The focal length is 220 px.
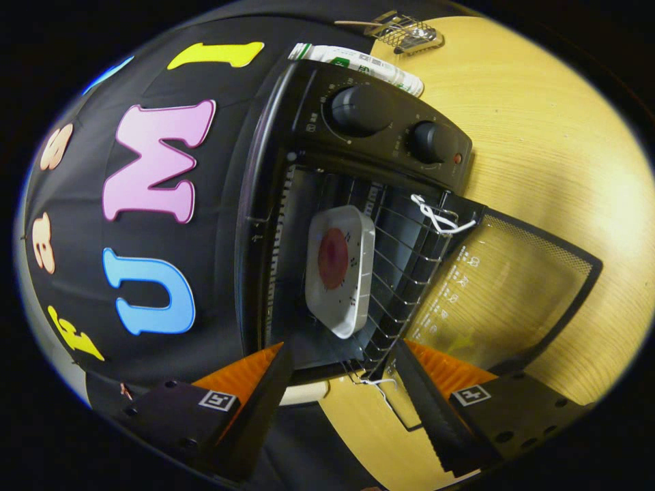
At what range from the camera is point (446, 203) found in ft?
0.540

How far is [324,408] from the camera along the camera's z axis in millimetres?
467

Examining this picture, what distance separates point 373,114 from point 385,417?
43.8 centimetres

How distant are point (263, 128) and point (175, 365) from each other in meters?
0.891

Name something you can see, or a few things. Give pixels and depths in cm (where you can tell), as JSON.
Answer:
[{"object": "white tube", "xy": [359, 65]}, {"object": "toaster oven", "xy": [312, 136], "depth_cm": 10.5}, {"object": "desk", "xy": [570, 157]}, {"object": "white square plate", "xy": [342, 269]}, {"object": "white tie", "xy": [439, 221]}, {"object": "small wire basket", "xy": [402, 31]}]

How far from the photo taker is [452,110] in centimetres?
17.8

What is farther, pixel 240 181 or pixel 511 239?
pixel 240 181

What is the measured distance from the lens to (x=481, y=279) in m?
0.162

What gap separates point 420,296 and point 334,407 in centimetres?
46.7

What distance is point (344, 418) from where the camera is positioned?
36.7 centimetres

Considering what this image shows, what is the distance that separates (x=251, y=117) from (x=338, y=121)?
1.678 ft

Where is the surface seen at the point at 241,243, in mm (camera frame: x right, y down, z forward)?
(-50, -2, 123)

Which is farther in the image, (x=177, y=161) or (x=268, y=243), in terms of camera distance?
(x=177, y=161)

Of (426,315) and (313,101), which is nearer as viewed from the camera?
(313,101)

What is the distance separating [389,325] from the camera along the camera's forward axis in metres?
0.215

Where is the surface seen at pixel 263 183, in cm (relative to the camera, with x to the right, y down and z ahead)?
(-3.4, -3.7, 11.0)

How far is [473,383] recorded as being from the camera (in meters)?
0.068

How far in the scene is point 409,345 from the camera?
12.7 cm
